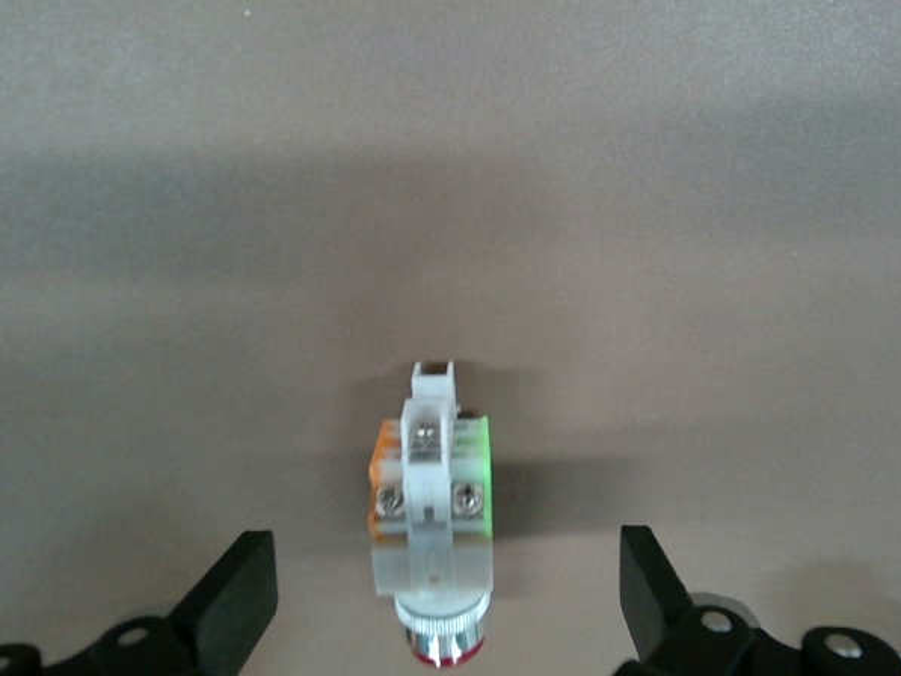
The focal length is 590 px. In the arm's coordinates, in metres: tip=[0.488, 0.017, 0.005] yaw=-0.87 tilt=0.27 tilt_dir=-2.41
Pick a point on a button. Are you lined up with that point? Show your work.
Button: pixel (429, 510)
Going straight down, the gripper lands at: (451, 541)
Error right in the picture ≈ -0.003 m
Error up in the picture ≈ 0.025 m
Picture right, in the arm's axes = (cos(yaw), sin(yaw)) = (cos(-0.87), sin(-0.87)) = (0.645, -0.764)
Picture up, in the arm's axes = (-sin(yaw), cos(yaw)) = (0.764, 0.645)
Move = error right × picture right + error up × picture up = -0.003 × (0.645, -0.764) + 0.025 × (0.764, 0.645) = (0.017, 0.018) m
New position = tip + move = (0.488, 0.017) + (0.017, 0.018) = (0.505, 0.035) m
Length of the move = √(0.017² + 0.018²) = 0.025 m
Lined up (within 0.02 m)? 0.025 ≥ 0.02, so no
